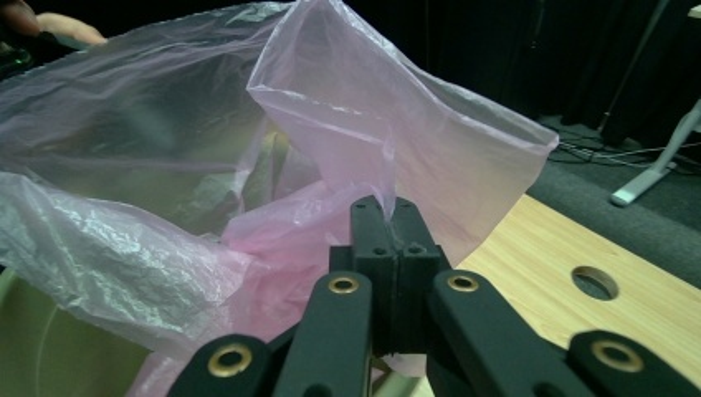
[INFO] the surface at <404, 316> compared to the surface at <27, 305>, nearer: surface at <404, 316>
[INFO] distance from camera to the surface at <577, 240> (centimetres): 46.8
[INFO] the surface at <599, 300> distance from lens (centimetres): 39.8
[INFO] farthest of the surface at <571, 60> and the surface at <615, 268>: surface at <571, 60>
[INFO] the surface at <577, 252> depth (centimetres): 45.2
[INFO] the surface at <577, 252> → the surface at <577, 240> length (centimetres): 2.4
